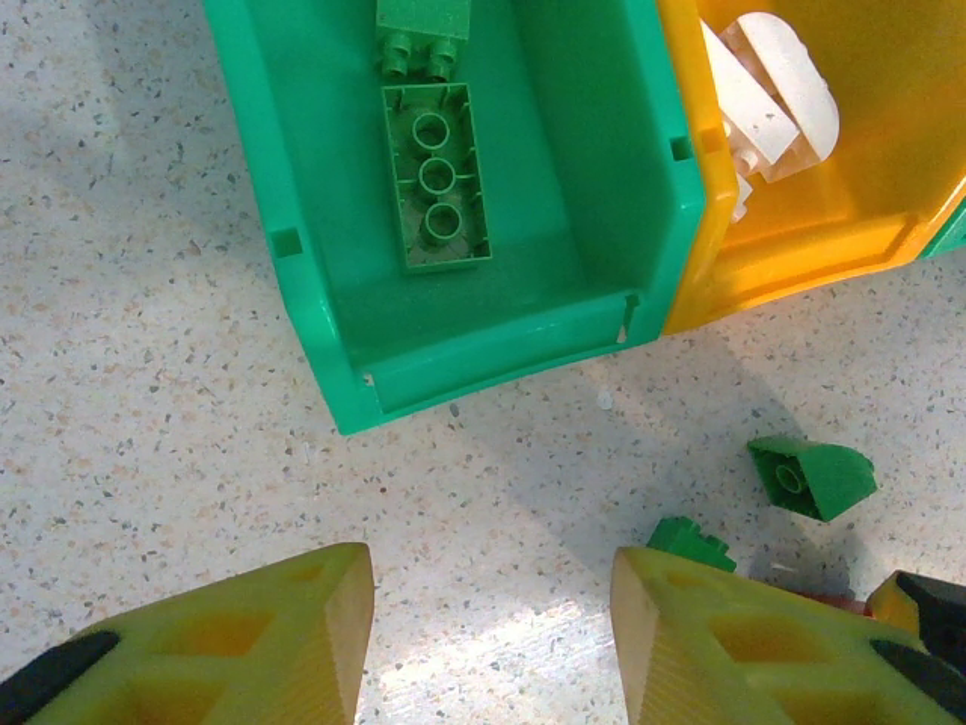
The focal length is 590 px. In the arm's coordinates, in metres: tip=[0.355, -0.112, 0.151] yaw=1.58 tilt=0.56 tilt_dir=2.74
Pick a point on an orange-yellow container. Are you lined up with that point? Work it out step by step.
Orange-yellow container: at (883, 98)
Where the gripper would land: (406, 461)
Error right in the picture ≈ 0.181 m
Error up in the picture ≈ 0.142 m
Picture right, in the arm's axes = (cos(yaw), sin(yaw)) = (cos(1.58), sin(1.58)) = (-0.009, 1.000)
Picture up, in the arm's axes = (-sin(yaw), cos(yaw)) = (-1.000, -0.009)
Move = error right * picture right + error up * picture up = 0.181 * (-0.009, 1.000) + 0.142 * (-1.000, -0.009) = (-0.144, 0.180) m
New position = tip + move = (0.355, -0.112) + (-0.144, 0.180) = (0.211, 0.068) m
Distance to move = sqrt((-0.144)^2 + 0.180^2) = 0.231 m
Lined up (within 0.02 m)? 0.231 >= 0.02, so no
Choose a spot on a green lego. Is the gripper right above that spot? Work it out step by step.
Green lego: at (812, 479)
Where the gripper would land: (406, 461)
Error right in the picture ≈ 0.157 m
Error up in the picture ≈ -0.007 m
Picture right, in the arm's axes = (cos(yaw), sin(yaw)) = (cos(1.58), sin(1.58)) = (-0.009, 1.000)
Picture up, in the arm's axes = (-sin(yaw), cos(yaw)) = (-1.000, -0.009)
Move = error right * picture right + error up * picture up = 0.157 * (-0.009, 1.000) + (-0.007) * (-1.000, -0.009) = (0.006, 0.157) m
New position = tip + move = (0.355, -0.112) + (0.006, 0.157) = (0.361, 0.045) m
Distance to move = sqrt(0.006^2 + 0.157^2) = 0.157 m
Lined up (within 0.02 m)? 0.157 >= 0.02, so no
